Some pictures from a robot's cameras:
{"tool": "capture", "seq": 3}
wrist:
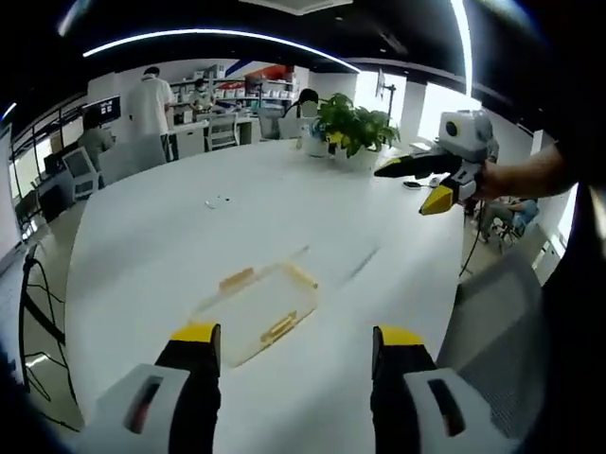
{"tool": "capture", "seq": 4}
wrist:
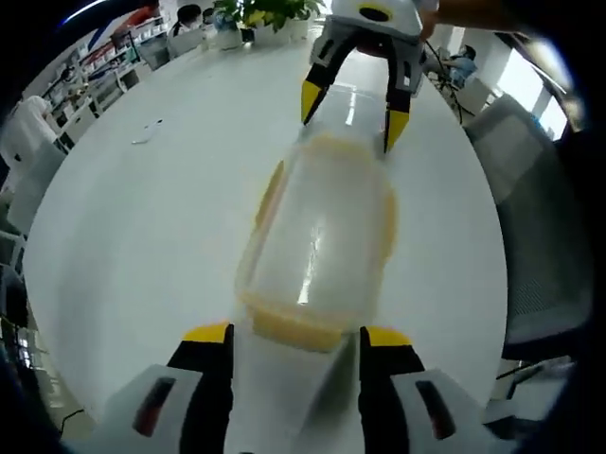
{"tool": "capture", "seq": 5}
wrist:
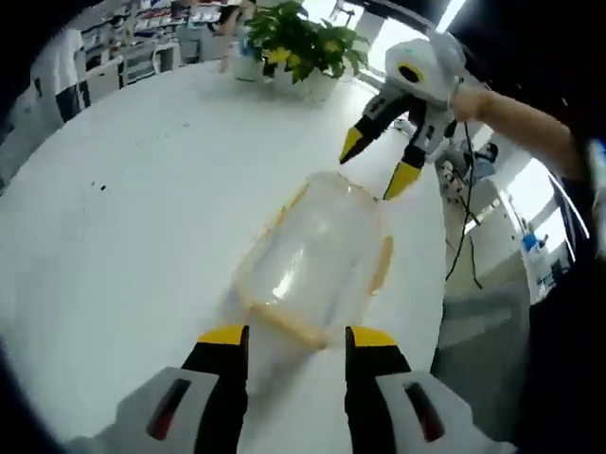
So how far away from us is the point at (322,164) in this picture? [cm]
37
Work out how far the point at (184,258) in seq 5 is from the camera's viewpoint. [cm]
20
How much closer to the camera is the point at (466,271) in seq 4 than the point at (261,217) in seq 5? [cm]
11
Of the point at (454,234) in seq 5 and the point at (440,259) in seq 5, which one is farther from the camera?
point at (454,234) in seq 5
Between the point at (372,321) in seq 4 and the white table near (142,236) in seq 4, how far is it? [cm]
24
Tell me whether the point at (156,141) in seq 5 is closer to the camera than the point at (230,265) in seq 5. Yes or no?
no
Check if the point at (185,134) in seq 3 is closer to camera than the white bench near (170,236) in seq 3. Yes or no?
no
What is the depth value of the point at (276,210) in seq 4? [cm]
18
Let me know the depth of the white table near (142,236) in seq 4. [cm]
17
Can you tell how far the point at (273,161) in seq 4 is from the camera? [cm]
21
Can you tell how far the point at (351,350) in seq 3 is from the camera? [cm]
23
